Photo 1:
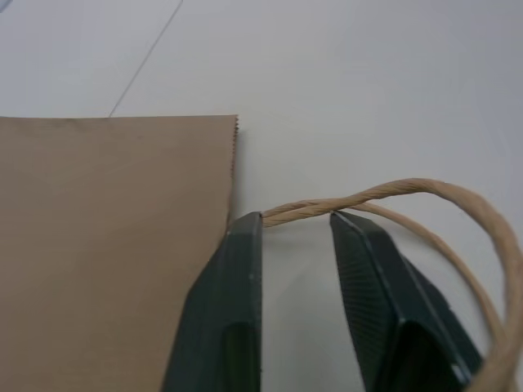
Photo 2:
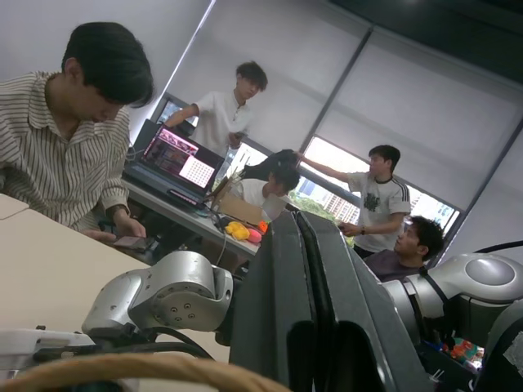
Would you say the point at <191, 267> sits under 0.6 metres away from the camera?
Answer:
Yes.
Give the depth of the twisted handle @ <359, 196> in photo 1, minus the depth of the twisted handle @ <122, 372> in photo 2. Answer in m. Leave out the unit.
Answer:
0.045
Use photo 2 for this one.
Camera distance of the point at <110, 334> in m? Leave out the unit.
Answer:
0.280
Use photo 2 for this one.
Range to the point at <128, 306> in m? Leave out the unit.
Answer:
0.293
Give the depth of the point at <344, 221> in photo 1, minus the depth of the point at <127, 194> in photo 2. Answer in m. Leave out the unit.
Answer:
-1.031
